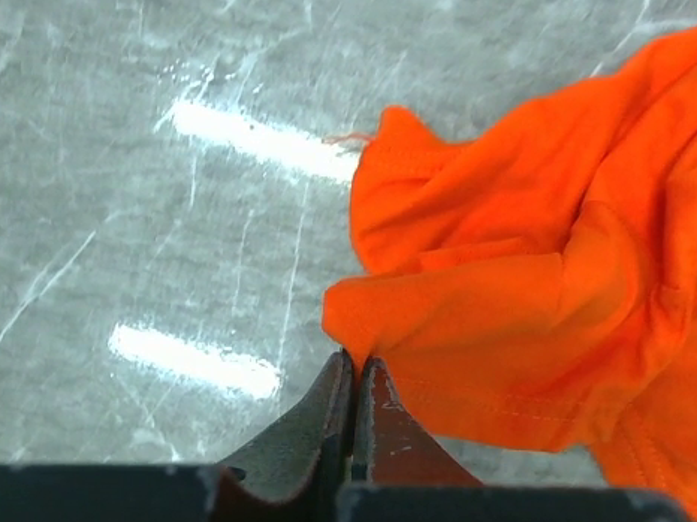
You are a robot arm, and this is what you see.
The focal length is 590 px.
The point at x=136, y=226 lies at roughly 252 mm from the camera.
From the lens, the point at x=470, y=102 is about 250 mm away.
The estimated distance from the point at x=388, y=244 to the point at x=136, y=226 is 106 mm.
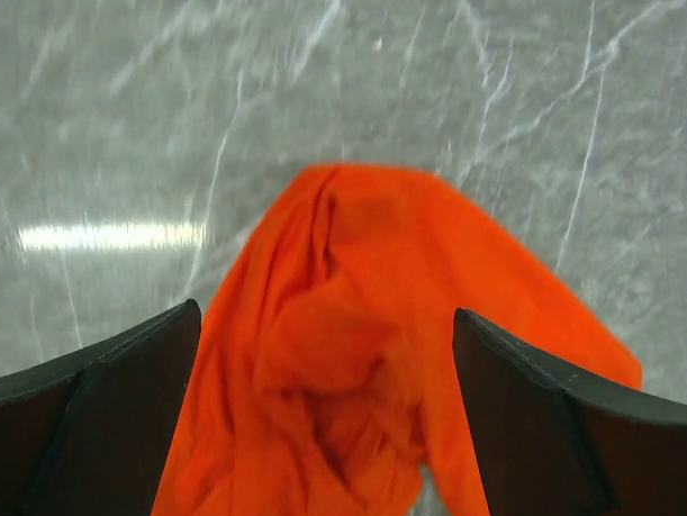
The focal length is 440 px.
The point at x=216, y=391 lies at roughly 280 mm from the camera.
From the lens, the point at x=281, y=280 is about 283 mm away.
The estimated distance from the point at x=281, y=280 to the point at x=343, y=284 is 41 mm.
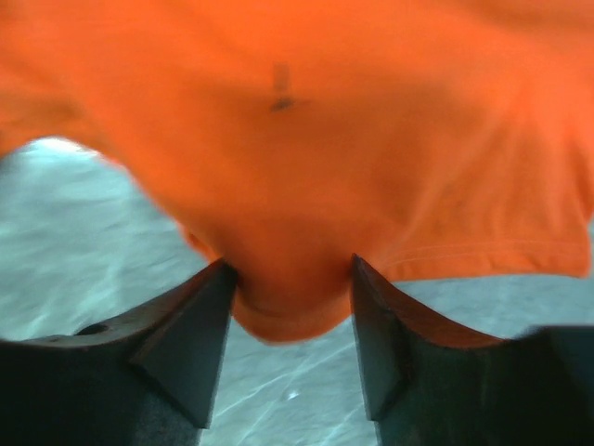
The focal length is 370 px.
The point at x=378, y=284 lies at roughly 110 mm from the camera.
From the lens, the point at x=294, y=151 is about 150 mm away.
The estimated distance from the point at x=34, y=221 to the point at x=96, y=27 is 77 mm.
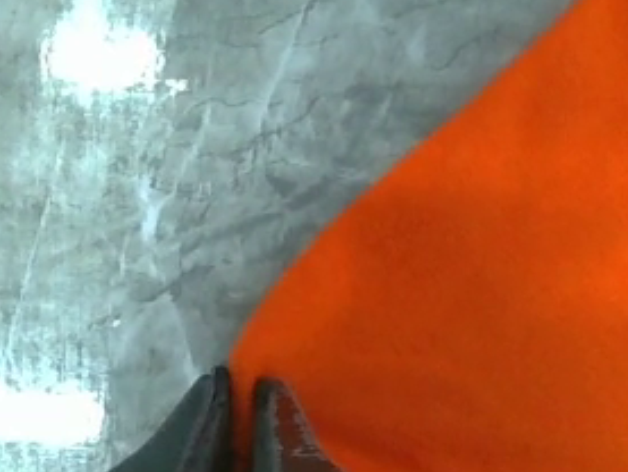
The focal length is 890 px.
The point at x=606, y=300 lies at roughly 151 mm from the camera.
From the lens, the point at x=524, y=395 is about 153 mm away.
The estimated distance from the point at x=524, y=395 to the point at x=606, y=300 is 21 mm.
